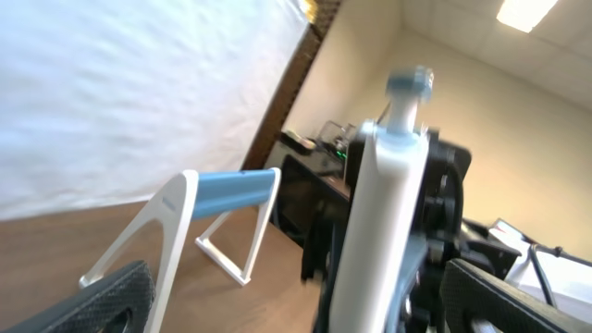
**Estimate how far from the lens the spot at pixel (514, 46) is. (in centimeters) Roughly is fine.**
The camera is 302 cm from the spot at pixel (514, 46).

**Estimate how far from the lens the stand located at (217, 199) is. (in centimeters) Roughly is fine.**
The camera is 49 cm from the stand located at (217, 199).

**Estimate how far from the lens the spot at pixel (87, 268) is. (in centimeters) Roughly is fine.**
The camera is 52 cm from the spot at pixel (87, 268).

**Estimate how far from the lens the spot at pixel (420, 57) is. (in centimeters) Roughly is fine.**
The camera is 393 cm from the spot at pixel (420, 57).

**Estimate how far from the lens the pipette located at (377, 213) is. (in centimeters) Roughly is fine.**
The camera is 12 cm from the pipette located at (377, 213).

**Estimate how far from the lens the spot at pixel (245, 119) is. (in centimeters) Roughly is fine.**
The camera is 102 cm from the spot at pixel (245, 119).

